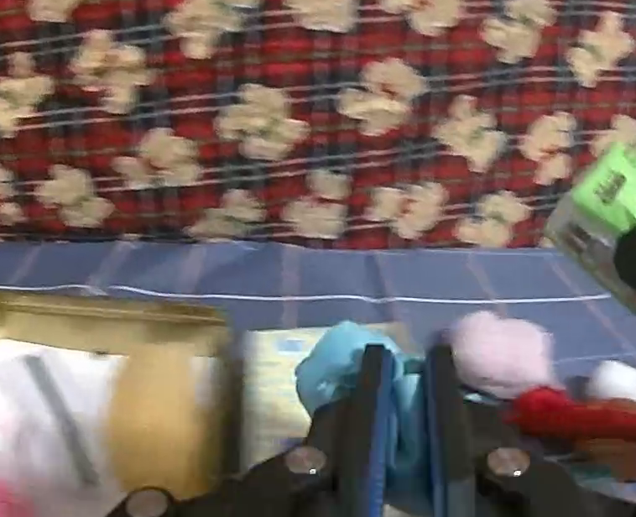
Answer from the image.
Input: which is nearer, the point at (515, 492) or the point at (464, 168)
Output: the point at (515, 492)
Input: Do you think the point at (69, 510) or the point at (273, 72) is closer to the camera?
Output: the point at (69, 510)
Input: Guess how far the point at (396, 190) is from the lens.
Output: about 49.8 centimetres
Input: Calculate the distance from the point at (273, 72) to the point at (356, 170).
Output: about 12.3 centimetres
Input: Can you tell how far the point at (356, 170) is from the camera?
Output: about 48.1 centimetres
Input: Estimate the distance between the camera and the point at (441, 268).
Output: about 48.1 centimetres
